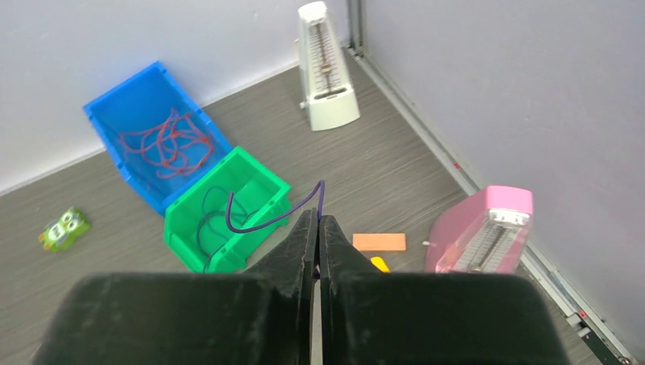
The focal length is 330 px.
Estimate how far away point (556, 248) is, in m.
0.450
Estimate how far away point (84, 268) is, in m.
0.532
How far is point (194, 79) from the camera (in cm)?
65.2
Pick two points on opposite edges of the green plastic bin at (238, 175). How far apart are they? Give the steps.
True size ≈ 18.4 cm
Edges: (182, 261), (271, 172)
Apparent size = sqrt((271 - 182)^2 + (261 - 172)^2) = 126 px
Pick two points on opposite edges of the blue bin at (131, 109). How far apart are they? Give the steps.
True size ≈ 15.1 cm
Edges: (116, 167), (192, 100)
Apparent size = sqrt((192 - 116)^2 + (167 - 100)^2) = 101 px
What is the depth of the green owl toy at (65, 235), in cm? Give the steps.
True size ≈ 5.2 cm
Edges: (55, 220), (72, 244)
Apparent size = sqrt((72 - 55)^2 + (244 - 220)^2) = 29 px
Distance from the camera = focal length * true size / apparent size = 330 * 5.2 / 29 = 59.2 cm
